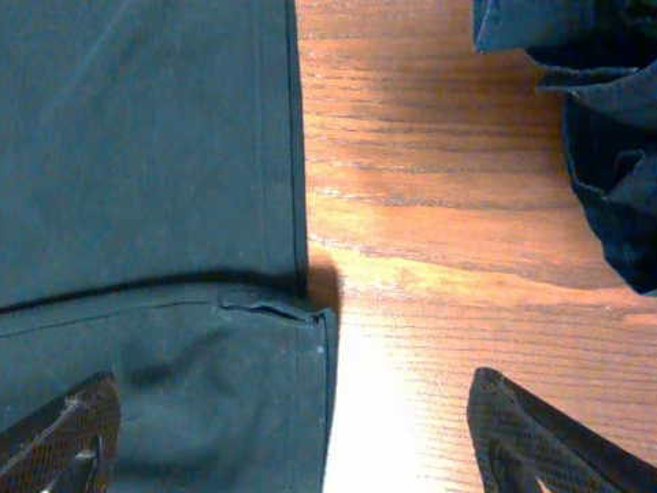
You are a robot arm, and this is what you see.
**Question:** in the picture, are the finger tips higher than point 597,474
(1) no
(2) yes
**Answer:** 2

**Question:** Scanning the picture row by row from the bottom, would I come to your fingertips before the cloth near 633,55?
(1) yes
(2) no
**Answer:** 1

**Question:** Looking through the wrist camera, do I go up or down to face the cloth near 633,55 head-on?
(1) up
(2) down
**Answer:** 1

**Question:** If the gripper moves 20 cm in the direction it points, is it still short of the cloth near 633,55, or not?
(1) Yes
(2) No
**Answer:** 2

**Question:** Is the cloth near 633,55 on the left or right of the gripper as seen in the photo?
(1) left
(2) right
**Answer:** 2

